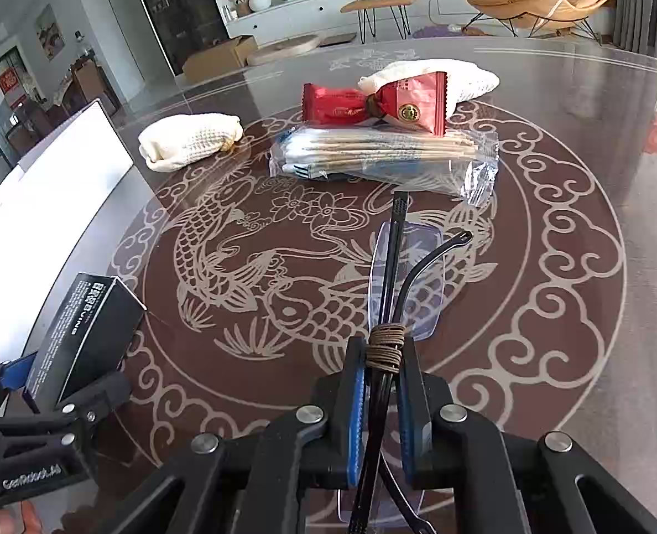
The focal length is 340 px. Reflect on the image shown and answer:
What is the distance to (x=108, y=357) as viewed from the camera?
0.168 metres

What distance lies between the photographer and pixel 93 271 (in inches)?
10.01

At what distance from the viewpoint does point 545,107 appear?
0.716 feet

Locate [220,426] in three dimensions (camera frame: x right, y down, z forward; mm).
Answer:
(-52, 72, 139)

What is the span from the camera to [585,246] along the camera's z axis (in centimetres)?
13.7

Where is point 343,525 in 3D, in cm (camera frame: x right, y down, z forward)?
(0.2, 9.6, 10.0)

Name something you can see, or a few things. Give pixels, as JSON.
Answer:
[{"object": "brown cord wrap", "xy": [385, 346]}, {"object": "glasses", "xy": [399, 269]}]

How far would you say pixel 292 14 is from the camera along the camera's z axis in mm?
2195

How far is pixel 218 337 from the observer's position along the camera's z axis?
0.170 metres

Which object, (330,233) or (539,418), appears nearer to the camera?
(539,418)

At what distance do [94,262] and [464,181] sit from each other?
31.0 cm

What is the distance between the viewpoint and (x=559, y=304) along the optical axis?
4.94 inches

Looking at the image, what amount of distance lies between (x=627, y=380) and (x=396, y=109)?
20.1cm

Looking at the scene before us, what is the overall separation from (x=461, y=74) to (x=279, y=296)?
21.4 centimetres

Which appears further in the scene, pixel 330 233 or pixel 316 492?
pixel 330 233

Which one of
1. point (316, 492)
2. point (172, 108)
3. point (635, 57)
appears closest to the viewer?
point (316, 492)

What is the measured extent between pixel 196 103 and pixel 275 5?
2.612 metres

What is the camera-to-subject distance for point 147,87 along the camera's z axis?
3.520 meters
